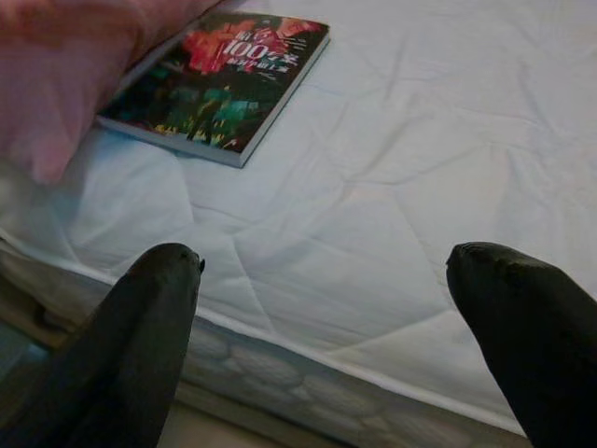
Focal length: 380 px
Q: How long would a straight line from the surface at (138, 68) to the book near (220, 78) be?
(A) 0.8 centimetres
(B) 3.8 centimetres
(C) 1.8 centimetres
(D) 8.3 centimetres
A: (D) 8.3 centimetres
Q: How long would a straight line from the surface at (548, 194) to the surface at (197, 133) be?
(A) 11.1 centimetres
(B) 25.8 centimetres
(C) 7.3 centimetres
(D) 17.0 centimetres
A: (B) 25.8 centimetres
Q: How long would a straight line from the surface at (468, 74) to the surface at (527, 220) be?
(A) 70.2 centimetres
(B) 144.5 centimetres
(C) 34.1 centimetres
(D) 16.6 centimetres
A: (D) 16.6 centimetres
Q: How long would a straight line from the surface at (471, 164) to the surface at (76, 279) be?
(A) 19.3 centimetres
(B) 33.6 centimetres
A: (B) 33.6 centimetres
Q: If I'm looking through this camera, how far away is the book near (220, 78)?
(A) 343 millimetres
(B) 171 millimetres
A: (A) 343 millimetres
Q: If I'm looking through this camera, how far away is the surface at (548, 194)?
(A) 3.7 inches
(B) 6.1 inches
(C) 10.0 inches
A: (C) 10.0 inches
